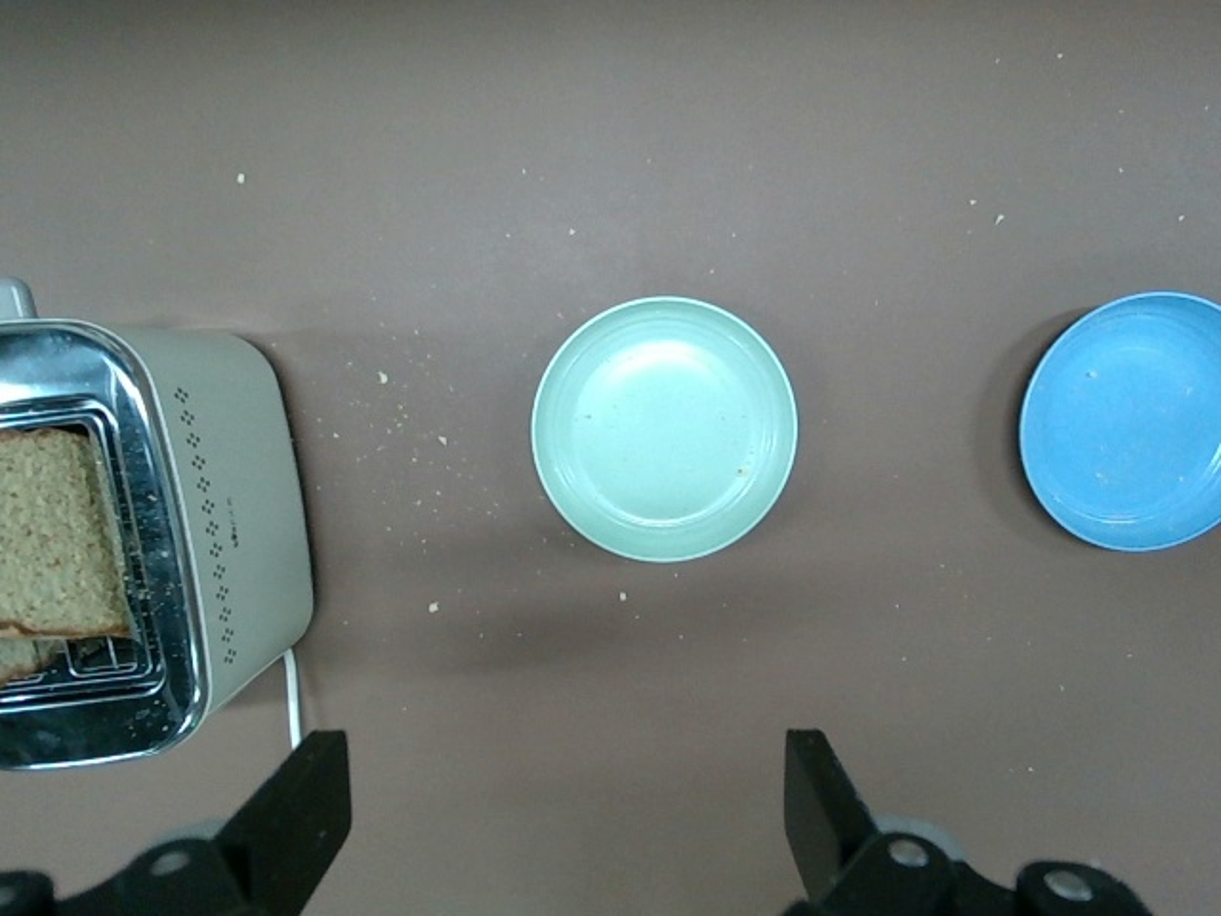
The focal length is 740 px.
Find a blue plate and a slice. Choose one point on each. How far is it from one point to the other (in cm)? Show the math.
Blue plate: pixel (1120, 411), depth: about 56.8 cm
Slice: pixel (62, 571), depth: about 38.5 cm
Difference across the image: about 69.0 cm
Depth difference = 56.8 - 38.5 = 18.3 cm
Total distance = sqrt(difference across the image^2 + depth difference^2) = sqrt(69.0^2 + 18.3^2) = 71.4 cm
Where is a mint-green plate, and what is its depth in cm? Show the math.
Pixel: (662, 430)
Opposite edges: (533, 429), (796, 429)
Span in the image = 796 - 533 = 263 px
Actual span: about 19.8 cm
Depth = focal length * actual span / span in the image = 740 * 19.8 / 263 = 55.7 cm
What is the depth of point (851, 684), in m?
0.61
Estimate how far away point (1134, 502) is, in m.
0.58
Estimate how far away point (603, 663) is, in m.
0.60
